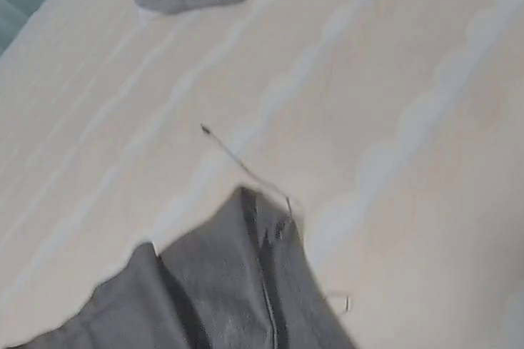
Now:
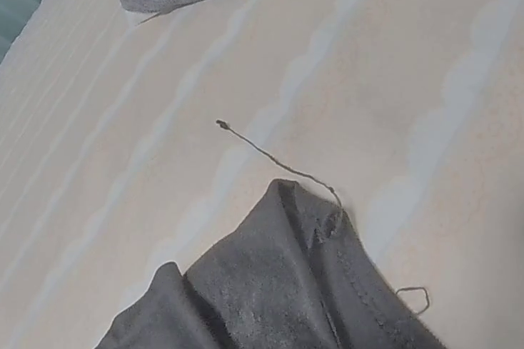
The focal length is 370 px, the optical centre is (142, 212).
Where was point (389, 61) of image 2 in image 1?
[357, 91]
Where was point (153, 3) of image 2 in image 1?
[164, 4]
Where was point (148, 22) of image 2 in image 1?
[156, 20]
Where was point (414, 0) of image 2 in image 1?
[391, 36]
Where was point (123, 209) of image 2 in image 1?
[112, 195]
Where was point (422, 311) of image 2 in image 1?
[342, 313]
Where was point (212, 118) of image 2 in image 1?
[198, 123]
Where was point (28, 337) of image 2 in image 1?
[16, 302]
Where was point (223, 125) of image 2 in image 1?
[206, 130]
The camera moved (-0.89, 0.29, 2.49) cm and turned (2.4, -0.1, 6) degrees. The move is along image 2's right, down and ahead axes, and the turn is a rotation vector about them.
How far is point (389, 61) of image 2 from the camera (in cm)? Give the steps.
In image 1: (357, 91)
Lens distortion: too large to triangulate
Estimated depth ≈ 13.2 cm
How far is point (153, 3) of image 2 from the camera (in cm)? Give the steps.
In image 1: (164, 4)
Lens distortion: too large to triangulate
Estimated depth ≈ 29.5 cm
